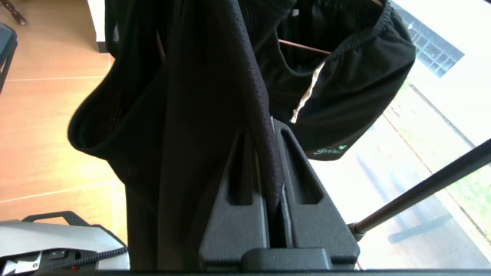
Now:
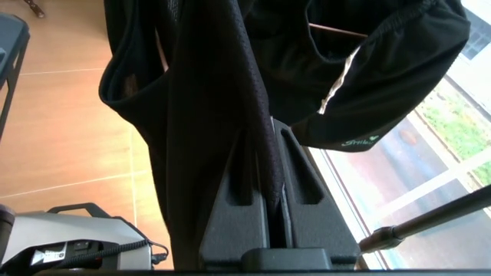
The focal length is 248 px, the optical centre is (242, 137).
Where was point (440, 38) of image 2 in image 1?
[391, 59]
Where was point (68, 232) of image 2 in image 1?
[44, 241]
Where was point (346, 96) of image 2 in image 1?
[315, 107]
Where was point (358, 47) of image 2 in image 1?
[323, 63]
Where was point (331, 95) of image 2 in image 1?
[301, 105]
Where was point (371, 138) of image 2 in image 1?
[340, 147]
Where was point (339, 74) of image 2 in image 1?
[308, 86]
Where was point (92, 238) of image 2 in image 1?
[69, 247]
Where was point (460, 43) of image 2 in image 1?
[408, 63]
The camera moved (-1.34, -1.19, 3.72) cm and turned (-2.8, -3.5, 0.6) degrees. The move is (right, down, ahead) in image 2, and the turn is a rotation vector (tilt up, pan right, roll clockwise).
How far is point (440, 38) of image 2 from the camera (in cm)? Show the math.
In image 1: (391, 59)
Lens distortion: small
Corrected for the turn = (391, 59) rotated by (2.8, 3.5, -0.6) degrees = (414, 40)
Parallax in x = 414 - 440 = -26 px
Pixels from centre = 414 - 242 = 172 px
Depth = (focal length * move right - pixels from centre * move ahead) / parallax = (248 * (-1.34) - 172 * 3.72) / (-26) = (-332.32 - 639.84) / (-26) = -972.16 / (-26) = 37.4 cm
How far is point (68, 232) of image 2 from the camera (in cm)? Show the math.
In image 1: (44, 241)
Lens distortion: small
Corrected for the turn = (44, 241) rotated by (2.8, 3.5, -0.6) degrees = (72, 225)
Parallax in y = 225 - 232 = -7 px, too small to triangulate
Estimated depth: about 85.0 cm
